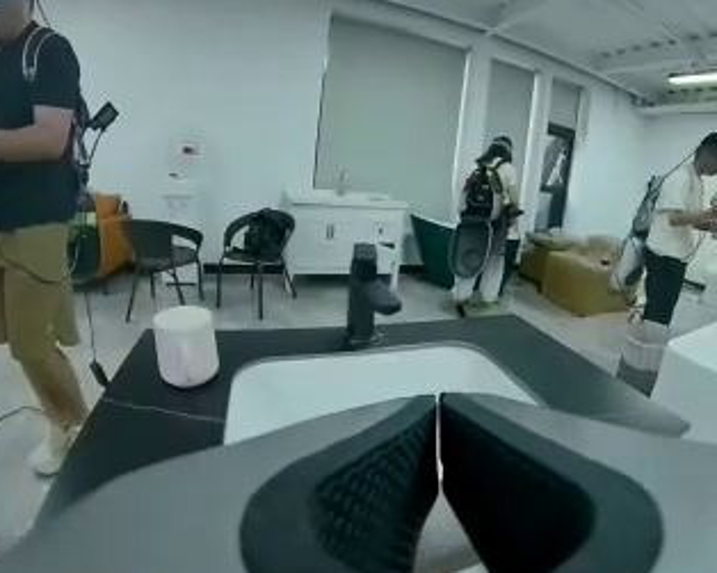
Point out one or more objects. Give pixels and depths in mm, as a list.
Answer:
- basin (359,391): 585 mm

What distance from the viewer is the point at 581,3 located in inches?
79.58

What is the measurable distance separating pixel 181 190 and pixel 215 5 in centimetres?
160.2

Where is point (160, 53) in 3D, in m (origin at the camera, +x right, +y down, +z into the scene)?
(-1.736, -1.835, 2.358)

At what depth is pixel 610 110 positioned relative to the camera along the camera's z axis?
3.559m

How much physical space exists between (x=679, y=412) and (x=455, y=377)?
103.0 centimetres

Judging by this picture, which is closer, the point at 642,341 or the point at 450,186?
the point at 642,341

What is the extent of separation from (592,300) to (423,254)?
5.224ft

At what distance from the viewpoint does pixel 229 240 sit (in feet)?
8.280

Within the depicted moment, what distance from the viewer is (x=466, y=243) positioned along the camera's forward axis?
97.61 inches

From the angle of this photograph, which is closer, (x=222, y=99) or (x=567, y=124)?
(x=222, y=99)

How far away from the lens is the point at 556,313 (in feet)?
8.701

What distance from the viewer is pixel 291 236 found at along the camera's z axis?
2459 mm

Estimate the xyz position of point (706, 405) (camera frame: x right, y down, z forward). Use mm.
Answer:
(1129, 462, 789)

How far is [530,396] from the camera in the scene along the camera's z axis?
1.620ft

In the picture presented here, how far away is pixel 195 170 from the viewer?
2.611 metres

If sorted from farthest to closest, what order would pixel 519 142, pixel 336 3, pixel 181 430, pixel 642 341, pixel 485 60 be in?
pixel 519 142, pixel 485 60, pixel 336 3, pixel 642 341, pixel 181 430

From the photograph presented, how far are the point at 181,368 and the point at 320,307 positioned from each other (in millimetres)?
2181
